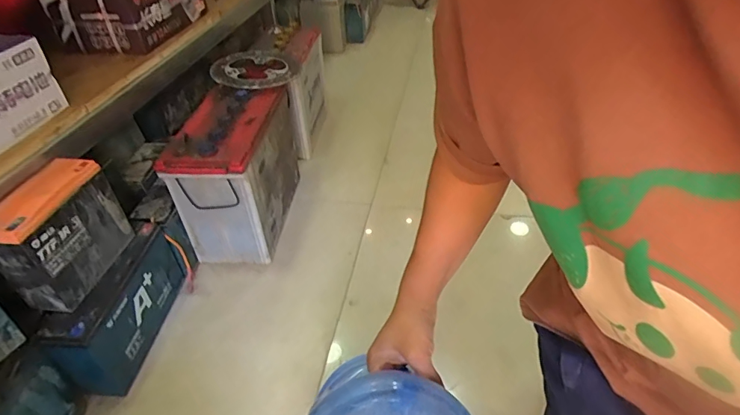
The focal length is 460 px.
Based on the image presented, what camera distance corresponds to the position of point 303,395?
0.773 meters

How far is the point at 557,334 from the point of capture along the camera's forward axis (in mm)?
442

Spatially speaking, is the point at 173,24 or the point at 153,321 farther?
the point at 173,24

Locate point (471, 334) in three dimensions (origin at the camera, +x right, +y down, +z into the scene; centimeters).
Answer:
(17.6, 22.1, 79.1)

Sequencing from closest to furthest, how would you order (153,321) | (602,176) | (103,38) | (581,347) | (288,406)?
(602,176) → (581,347) → (288,406) → (153,321) → (103,38)

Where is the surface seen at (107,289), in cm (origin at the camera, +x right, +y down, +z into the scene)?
(-42.8, 13.3, 74.4)

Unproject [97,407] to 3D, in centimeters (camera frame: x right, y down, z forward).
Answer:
(-45.7, 33.6, 76.5)

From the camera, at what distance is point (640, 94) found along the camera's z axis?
0.195 metres

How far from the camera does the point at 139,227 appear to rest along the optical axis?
86.0cm

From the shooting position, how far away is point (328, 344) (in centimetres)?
85.2

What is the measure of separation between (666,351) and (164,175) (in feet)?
2.640

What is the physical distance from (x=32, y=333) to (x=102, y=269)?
0.132 meters

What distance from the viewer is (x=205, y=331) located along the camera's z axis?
849 millimetres

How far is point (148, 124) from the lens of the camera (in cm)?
101.9

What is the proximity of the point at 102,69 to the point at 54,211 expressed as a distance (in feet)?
1.358

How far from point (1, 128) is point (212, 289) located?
0.446m

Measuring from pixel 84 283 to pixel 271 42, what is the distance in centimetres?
77.8

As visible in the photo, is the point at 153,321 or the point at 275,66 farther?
the point at 275,66

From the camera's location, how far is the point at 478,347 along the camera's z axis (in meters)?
0.786

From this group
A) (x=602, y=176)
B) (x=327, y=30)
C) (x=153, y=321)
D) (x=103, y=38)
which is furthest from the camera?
(x=327, y=30)

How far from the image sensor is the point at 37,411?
2.119 ft

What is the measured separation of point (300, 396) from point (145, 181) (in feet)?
1.793

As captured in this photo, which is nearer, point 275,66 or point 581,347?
point 581,347
